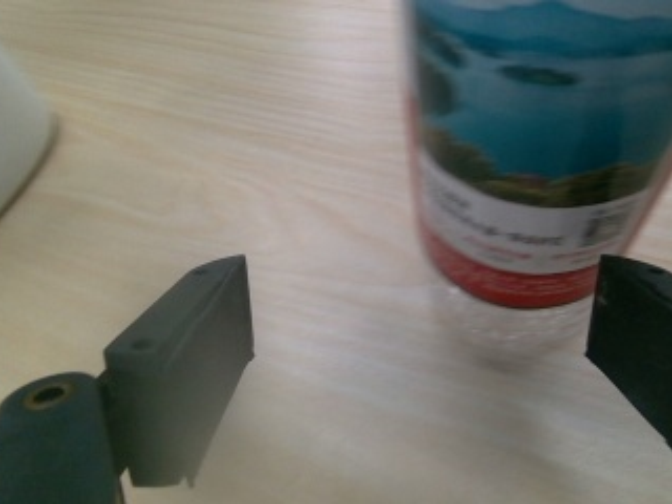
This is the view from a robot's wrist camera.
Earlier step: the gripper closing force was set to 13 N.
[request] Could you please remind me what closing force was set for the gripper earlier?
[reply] 13 N
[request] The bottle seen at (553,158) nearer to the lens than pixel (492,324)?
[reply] Yes.
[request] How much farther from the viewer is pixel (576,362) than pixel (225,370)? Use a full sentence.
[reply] The range offset of pixel (576,362) beyond pixel (225,370) is 5.7 cm.
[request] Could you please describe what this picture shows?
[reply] A clear bottle with a lake scene and a red band on its label stands on a light wood-grain surface, with two dark gripper fingers in the foreground and part of a white object at the left edge.
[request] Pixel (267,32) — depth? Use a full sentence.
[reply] The distance between the lens and pixel (267,32) is 28.9 cm.
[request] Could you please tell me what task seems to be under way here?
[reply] Picking up a bottle
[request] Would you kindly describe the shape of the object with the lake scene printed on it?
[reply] It is roughly cylindrical, with a rounded base.
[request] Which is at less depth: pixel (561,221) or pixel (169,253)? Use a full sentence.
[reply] Comparing how far pixel (561,221) and pixel (169,253) are from the camera, the nearer is pixel (561,221).
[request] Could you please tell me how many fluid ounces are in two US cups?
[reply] There are 16 US fluid ounces in two US cups.
